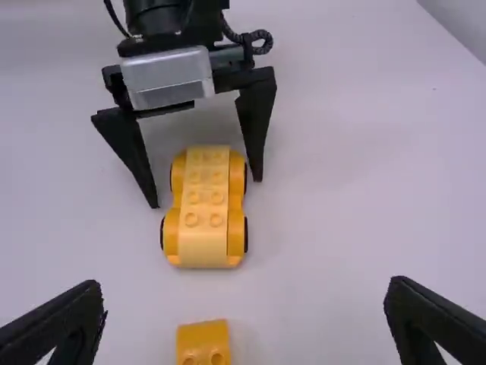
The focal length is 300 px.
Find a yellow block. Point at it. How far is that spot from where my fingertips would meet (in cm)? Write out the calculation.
Where the fingertips would meet: at (246, 295), depth ≈ 9.5 cm
Yellow block: at (203, 343), depth ≈ 17.7 cm
Forward = object depth − fingertip depth = 17.7 − 9.5 = 8.2 cm
Right of the fingertips ≈ -2.5 cm
Down from the fingertips ≈ 5.9 cm
Total distance = √(forward² + right² + down²) = √(8.2² + (-2.5)² + 5.9²) = 10.4 cm
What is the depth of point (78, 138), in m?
0.27
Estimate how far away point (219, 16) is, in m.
0.18
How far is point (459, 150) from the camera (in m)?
0.29
